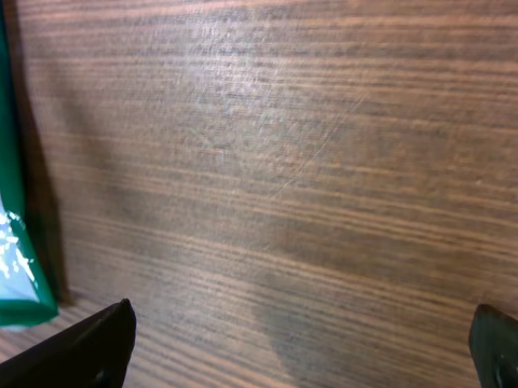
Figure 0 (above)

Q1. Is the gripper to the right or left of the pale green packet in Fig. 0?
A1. right

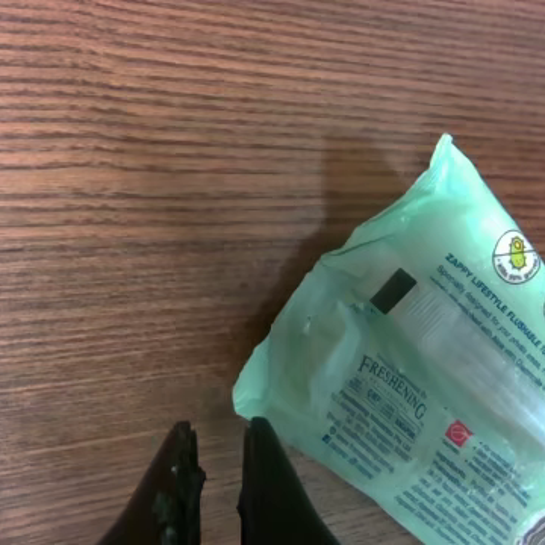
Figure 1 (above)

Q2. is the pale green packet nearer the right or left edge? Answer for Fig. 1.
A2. right

